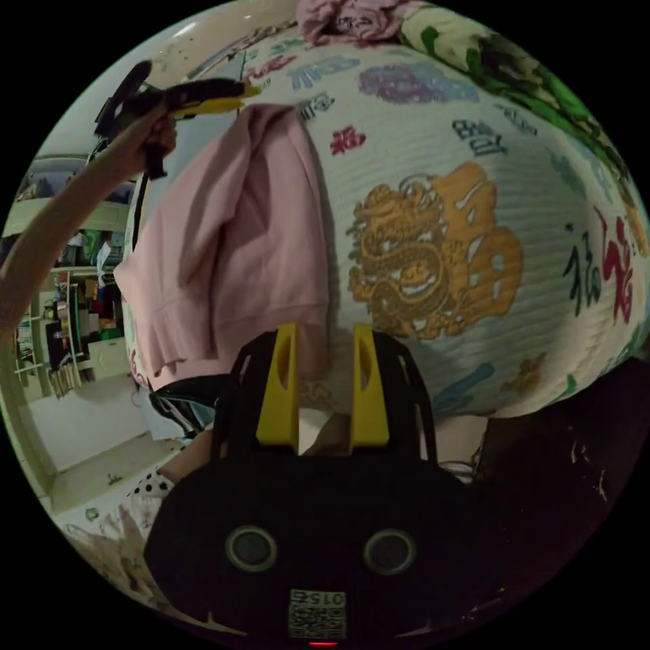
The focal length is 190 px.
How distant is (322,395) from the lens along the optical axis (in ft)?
0.66

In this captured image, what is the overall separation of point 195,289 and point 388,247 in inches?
9.10

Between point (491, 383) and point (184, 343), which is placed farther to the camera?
point (184, 343)

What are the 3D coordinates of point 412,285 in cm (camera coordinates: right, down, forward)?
(7.5, -3.9, 15.0)

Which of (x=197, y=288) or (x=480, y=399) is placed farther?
(x=197, y=288)

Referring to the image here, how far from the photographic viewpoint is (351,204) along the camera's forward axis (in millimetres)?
160

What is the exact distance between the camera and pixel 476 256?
0.395 feet

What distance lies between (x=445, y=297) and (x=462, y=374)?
7.1cm

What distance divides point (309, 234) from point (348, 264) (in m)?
0.05

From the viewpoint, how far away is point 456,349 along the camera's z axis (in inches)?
5.51

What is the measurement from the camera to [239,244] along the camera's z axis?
199mm

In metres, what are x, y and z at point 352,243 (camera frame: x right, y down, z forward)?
(0.026, -0.082, 0.167)

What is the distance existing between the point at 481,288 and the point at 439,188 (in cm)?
9.6

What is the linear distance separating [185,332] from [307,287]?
182mm

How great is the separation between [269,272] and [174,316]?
162 mm

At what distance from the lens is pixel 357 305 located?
17.5 cm

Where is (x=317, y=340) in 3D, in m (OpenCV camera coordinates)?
(-0.006, 0.009, 0.180)

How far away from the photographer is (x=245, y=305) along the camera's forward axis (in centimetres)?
20.6

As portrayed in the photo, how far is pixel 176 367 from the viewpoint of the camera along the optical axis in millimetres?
297

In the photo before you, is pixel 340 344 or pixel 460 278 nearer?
pixel 460 278

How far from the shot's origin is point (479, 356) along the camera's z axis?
0.13 meters
